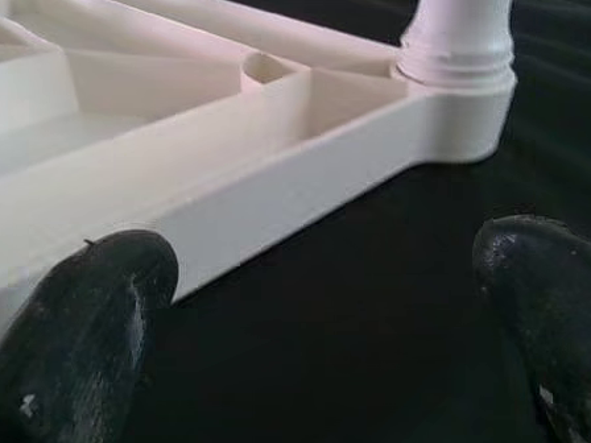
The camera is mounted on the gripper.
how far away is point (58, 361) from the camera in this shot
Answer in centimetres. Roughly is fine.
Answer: It's roughly 6 cm from the lens.
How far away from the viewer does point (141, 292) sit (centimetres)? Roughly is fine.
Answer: About 8 cm from the camera.
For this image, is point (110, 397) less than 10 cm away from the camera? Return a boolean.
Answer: true
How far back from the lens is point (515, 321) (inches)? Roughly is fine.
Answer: That's 3 in.
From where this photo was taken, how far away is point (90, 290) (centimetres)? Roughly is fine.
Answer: I'd estimate 7 cm.
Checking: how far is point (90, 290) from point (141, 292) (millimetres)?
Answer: Looks like 11 mm.
